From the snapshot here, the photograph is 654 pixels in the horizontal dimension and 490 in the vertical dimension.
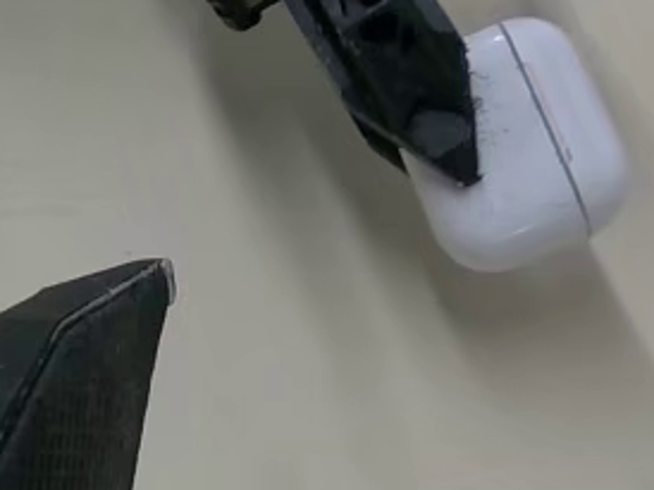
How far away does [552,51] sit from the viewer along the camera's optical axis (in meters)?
0.20

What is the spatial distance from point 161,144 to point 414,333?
0.09 m

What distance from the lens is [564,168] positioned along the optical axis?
0.20 meters

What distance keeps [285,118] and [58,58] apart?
2.71 inches

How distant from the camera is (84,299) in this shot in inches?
3.40

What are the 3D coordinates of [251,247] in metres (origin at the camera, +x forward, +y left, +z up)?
(0.233, 0.018, 0.000)

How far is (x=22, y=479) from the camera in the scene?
70 mm

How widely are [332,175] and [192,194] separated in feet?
0.12

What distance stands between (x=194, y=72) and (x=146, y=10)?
32 mm

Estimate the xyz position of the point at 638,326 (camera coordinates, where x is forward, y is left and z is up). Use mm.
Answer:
(225, -77, -20)

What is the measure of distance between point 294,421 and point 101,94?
11.2 cm

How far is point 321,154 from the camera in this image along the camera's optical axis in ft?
0.82

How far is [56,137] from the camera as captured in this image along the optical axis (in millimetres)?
254

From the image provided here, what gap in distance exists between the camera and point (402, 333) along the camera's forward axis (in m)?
0.22

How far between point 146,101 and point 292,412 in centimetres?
10.1

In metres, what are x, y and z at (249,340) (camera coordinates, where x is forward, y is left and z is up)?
(0.219, 0.017, -0.022)

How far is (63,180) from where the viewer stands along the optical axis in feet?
0.81

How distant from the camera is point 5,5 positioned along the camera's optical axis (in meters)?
0.28
